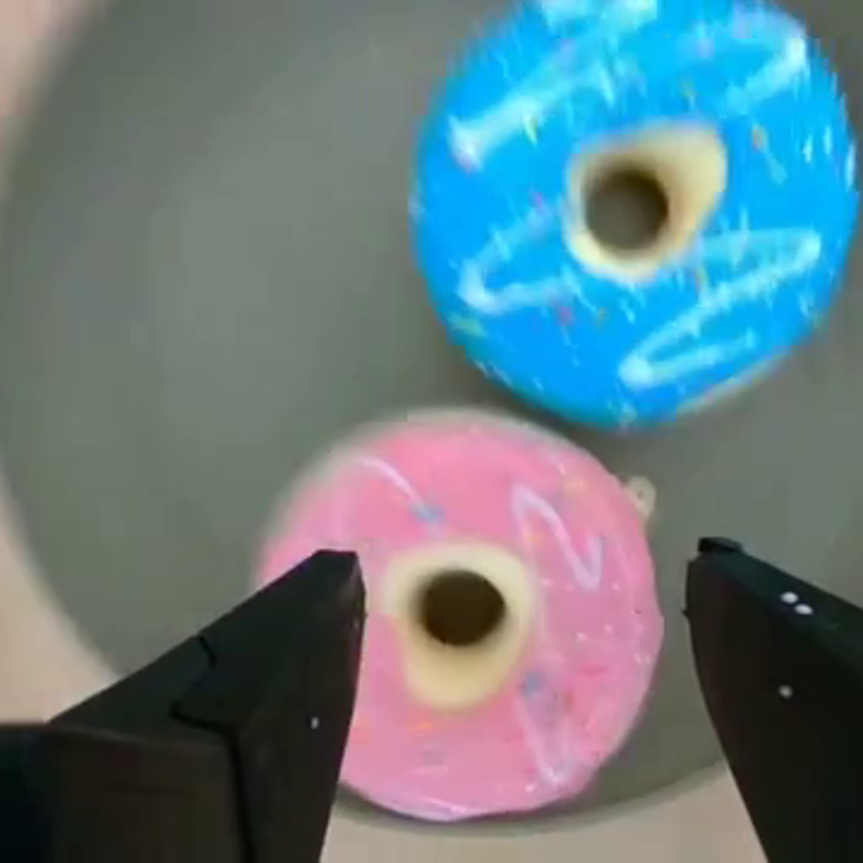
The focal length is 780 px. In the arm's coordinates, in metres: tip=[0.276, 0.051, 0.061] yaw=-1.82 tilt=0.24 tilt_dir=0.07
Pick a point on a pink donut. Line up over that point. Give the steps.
Pink donut: pixel (442, 480)
Where the gripper would land: (521, 510)
Gap right in the image ≈ -0.015 m
Gap up in the image ≈ 0.006 m
Image right, in the arm's axes = (cos(yaw), sin(yaw)) = (cos(-1.82), sin(-1.82)) = (-0.247, -0.969)
Image up, in the arm's axes = (-sin(yaw), cos(yaw)) = (0.969, -0.247)
Move = gap right × image right + gap up × image up = -0.015 × (-0.247, -0.969) + 0.006 × (0.969, -0.247) = (0.010, 0.013) m
Goal = tip + move = (0.276, 0.051) + (0.010, 0.013) = (0.286, 0.064) m
Length of the move = √(0.010² + 0.013²) = 0.016 m
Lined up before moving (within 0.02 m)? 0.016 < 0.02, so yes
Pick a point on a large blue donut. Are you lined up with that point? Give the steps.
Large blue donut: pixel (593, 70)
Where the gripper would land: (521, 510)
Gap right in the image ≈ 0.011 m
Gap up in the image ≈ 0.077 m
Image right, in the arm's axes = (cos(yaw), sin(yaw)) = (cos(-1.82), sin(-1.82)) = (-0.247, -0.969)
Image up, in the arm's axes = (-sin(yaw), cos(yaw)) = (0.969, -0.247)
Move = gap right × image right + gap up × image up = 0.011 × (-0.247, -0.969) + 0.077 × (0.969, -0.247) = (0.072, -0.030) m
Goal = tip + move = (0.276, 0.051) + (0.072, -0.030) = (0.348, 0.021) m
Length of the move = √(0.072² + (-0.030)²) = 0.078 m
Lined up (within 0.02 m)? 0.078 ≥ 0.02, so no
